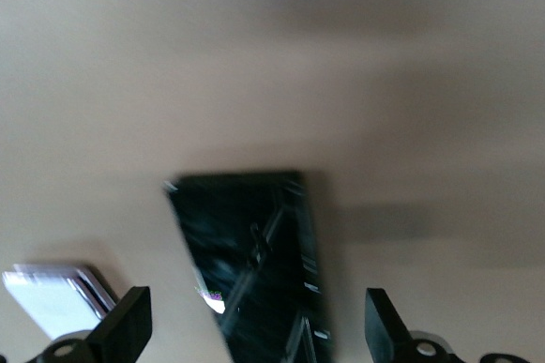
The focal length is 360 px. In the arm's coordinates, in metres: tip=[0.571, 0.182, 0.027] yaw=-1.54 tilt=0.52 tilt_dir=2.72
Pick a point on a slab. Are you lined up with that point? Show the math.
Slab: pixel (250, 267)
Spot straight below the gripper: (275, 247)
Offset right in the picture: about -0.015 m
Offset up in the picture: about -0.019 m
Picture right, in the arm's axes = (cos(yaw), sin(yaw)) = (cos(-1.54), sin(-1.54)) = (0.031, -1.000)
Picture up, in the arm's axes = (-sin(yaw), cos(yaw)) = (1.000, 0.031)
Move = offset right * picture right + offset up * picture up = -0.015 * (0.031, -1.000) + (-0.019) * (1.000, 0.031) = (-0.019, 0.014) m
Goal = tip + move = (0.571, 0.182) + (-0.019, 0.014) = (0.552, 0.196) m
Distance to move = sqrt((-0.019)^2 + 0.014^2) = 0.024 m
Lined up (within 0.02 m)? 0.024 >= 0.02, so no
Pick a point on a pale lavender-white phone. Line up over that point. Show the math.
Pale lavender-white phone: pixel (54, 297)
Spot straight below the gripper: (275, 247)
Offset right in the picture: about -0.164 m
Offset up in the picture: about -0.079 m
Picture right, in the arm's axes = (cos(yaw), sin(yaw)) = (cos(-1.54), sin(-1.54)) = (0.031, -1.000)
Picture up, in the arm's axes = (-sin(yaw), cos(yaw)) = (1.000, 0.031)
Move = offset right * picture right + offset up * picture up = -0.164 * (0.031, -1.000) + (-0.079) * (1.000, 0.031) = (-0.084, 0.162) m
Goal = tip + move = (0.571, 0.182) + (-0.084, 0.162) = (0.487, 0.344) m
Distance to move = sqrt((-0.084)^2 + 0.162^2) = 0.182 m
Lined up before moving (within 0.02 m)? 0.182 >= 0.02, so no
